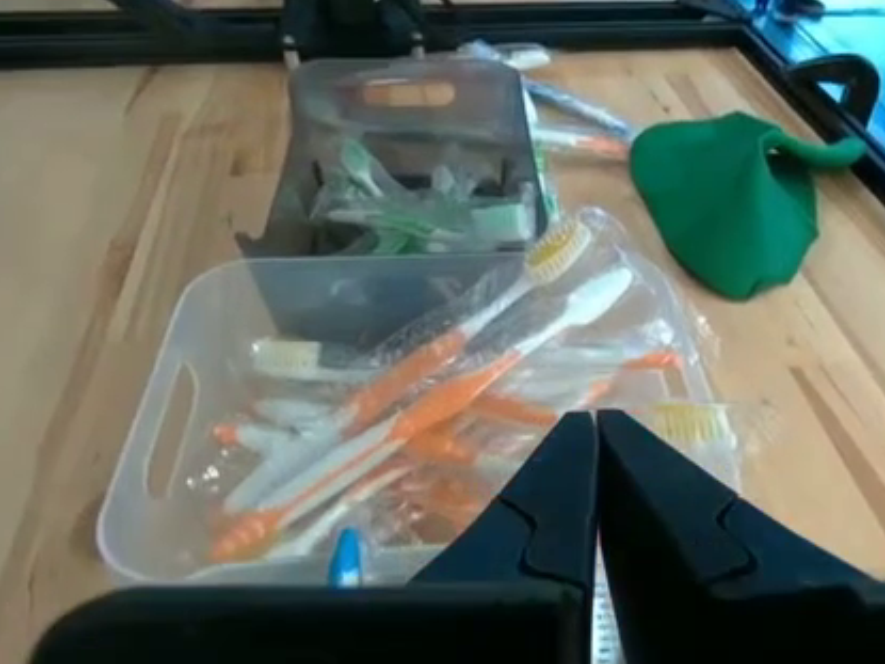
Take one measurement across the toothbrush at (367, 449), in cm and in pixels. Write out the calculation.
Real size ~ 18.8 cm
Edge pixels: (211, 555), (630, 273)
Size in the image = sqrt((630 - 211)**2 + (555 - 273)**2) = 505 px
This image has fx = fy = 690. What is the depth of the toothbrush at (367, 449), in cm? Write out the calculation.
Distance from the camera = focal length * real size / size in the image = 690 * 18.8 / 505 = 25.7 cm
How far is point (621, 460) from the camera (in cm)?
8.3
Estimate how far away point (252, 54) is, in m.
0.589
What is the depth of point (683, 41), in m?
0.666
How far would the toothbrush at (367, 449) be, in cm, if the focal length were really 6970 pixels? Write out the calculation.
Distance from the camera = focal length * real size / size in the image = 6970 * 18.8 / 505 = 259.5 cm
